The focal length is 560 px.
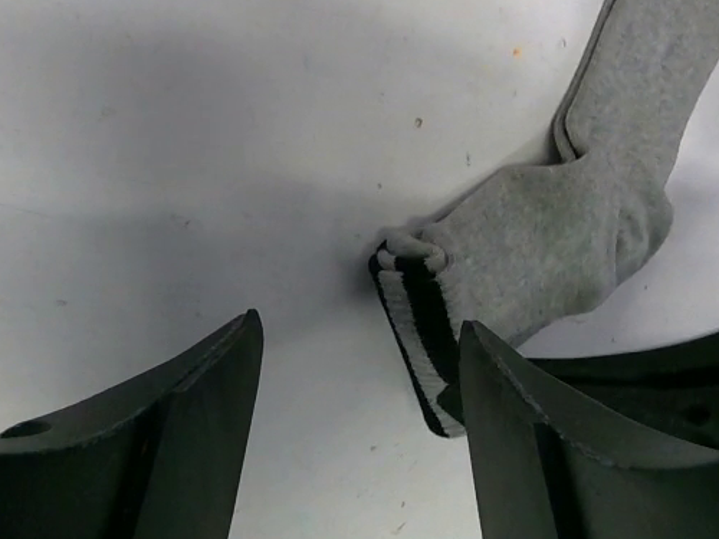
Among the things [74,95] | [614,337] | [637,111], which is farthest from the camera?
[614,337]

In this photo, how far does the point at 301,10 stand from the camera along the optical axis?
0.471 ft

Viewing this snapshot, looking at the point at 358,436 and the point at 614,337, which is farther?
the point at 614,337

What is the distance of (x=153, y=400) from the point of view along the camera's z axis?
90 mm

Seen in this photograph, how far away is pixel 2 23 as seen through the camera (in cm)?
11.5

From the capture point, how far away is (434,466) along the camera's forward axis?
9.79 inches

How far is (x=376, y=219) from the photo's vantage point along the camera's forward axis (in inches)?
7.11

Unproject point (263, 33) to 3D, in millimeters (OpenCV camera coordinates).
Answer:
(-24, -59, 141)

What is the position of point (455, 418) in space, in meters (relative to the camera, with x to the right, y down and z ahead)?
(0.035, 0.054, 0.202)

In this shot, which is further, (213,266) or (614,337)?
(614,337)

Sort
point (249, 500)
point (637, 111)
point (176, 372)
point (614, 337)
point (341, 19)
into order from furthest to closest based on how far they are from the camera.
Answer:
point (614, 337)
point (637, 111)
point (249, 500)
point (341, 19)
point (176, 372)

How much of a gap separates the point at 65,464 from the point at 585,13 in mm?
203

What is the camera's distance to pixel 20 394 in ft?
0.480

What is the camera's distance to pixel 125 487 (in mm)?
75

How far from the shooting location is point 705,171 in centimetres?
26.9

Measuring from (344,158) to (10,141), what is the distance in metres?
0.083

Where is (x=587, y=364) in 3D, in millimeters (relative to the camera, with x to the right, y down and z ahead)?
(80, 33, 195)

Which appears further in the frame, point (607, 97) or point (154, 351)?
point (607, 97)

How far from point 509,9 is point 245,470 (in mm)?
175

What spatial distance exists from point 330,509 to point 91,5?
18.9cm

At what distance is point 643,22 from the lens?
0.207 m

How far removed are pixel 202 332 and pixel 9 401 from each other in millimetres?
50

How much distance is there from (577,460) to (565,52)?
172 millimetres
